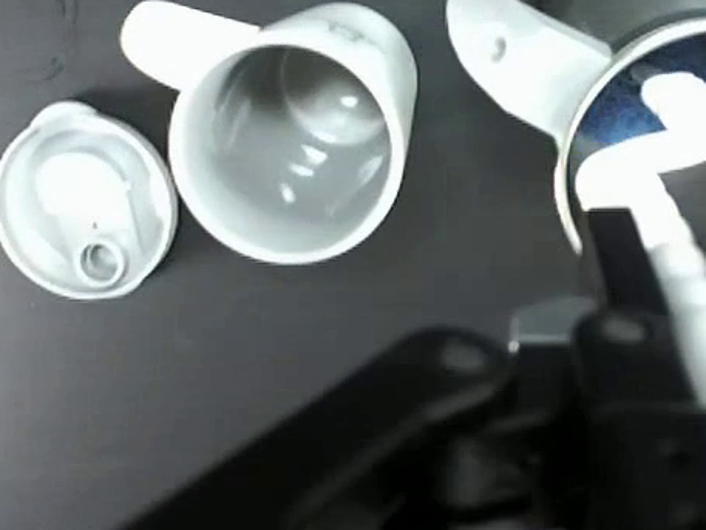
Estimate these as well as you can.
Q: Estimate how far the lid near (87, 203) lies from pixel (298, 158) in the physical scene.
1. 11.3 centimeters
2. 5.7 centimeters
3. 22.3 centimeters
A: 1
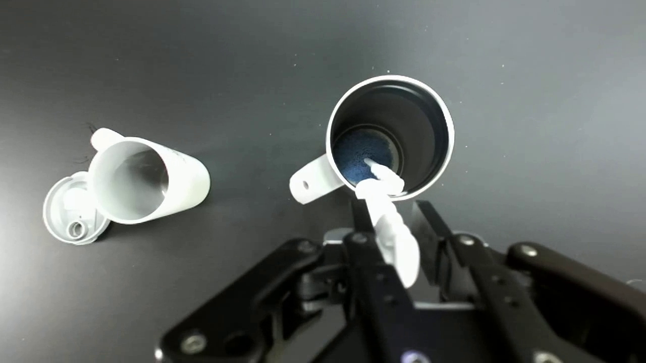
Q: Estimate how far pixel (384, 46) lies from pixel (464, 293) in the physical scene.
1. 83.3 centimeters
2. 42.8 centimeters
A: 2
